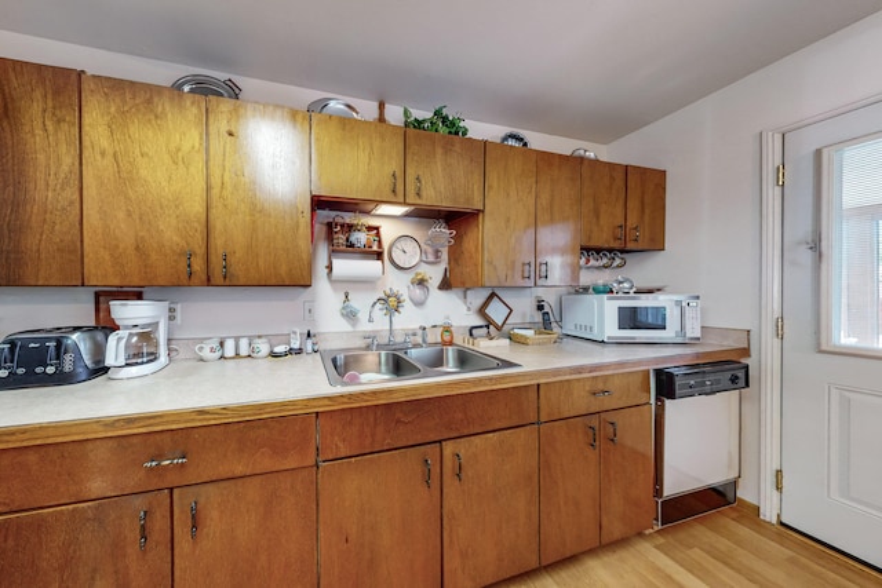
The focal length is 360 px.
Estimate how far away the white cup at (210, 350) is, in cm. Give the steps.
Edge pixels: (194, 350), (222, 350)
True size ~ 13.4 cm
Size in the image = 222 - 194 = 28 px
Depth = focal length * true size / size in the image = 360 * 13.4 / 28 = 172.3 cm
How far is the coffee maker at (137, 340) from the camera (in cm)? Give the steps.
Edge pixels: (136, 300), (136, 378)
True size ~ 30.6 cm
Size in the image = 378 - 300 = 78 px
Depth = focal length * true size / size in the image = 360 * 30.6 / 78 = 141.2 cm
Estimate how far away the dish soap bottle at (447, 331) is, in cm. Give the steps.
Edge pixels: (447, 318), (446, 345)
True size ~ 16.8 cm
Size in the image = sqrt((447 - 446)**2 + (345 - 318)**2) = 27 px
Depth = focal length * true size / size in the image = 360 * 16.8 / 27 = 224.0 cm
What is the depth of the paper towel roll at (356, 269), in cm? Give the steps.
Edge pixels: (330, 269), (383, 271)
True size ~ 29.1 cm
Size in the image = sqrt((383 - 330)**2 + (271 - 269)**2) = 53 px
Depth = focal length * true size / size in the image = 360 * 29.1 / 53 = 197.7 cm
